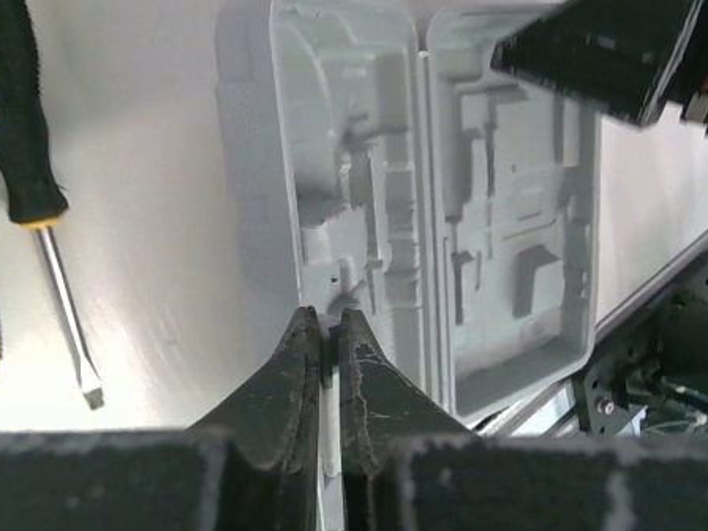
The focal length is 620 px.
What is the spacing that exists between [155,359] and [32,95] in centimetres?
10.6

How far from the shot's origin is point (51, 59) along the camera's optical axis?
0.636ft

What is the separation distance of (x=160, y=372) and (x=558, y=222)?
0.227 metres

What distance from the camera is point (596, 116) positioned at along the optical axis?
32.3cm

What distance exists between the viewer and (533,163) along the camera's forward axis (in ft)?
1.052

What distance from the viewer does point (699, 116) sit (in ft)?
0.722

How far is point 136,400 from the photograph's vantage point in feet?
0.770

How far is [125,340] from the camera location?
0.746 ft

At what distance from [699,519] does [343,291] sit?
225 mm

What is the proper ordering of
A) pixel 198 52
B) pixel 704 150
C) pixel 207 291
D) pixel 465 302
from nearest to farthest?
pixel 198 52
pixel 207 291
pixel 465 302
pixel 704 150

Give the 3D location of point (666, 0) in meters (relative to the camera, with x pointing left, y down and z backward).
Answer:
(-0.109, -0.093, -0.214)

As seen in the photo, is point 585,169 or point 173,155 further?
point 585,169

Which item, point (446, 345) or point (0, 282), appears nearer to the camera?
point (0, 282)

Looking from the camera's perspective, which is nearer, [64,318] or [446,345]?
[64,318]

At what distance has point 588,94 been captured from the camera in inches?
9.54

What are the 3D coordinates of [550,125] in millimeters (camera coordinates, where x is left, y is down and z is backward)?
(-102, -73, -321)

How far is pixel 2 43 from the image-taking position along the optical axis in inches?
6.49

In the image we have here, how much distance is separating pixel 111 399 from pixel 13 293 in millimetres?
54

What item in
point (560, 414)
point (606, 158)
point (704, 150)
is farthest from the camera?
point (704, 150)

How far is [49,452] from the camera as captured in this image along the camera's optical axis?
34mm

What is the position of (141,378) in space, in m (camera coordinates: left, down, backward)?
(0.082, 0.043, -0.234)

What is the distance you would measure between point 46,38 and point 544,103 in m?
0.231

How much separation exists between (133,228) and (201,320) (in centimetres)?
4.6
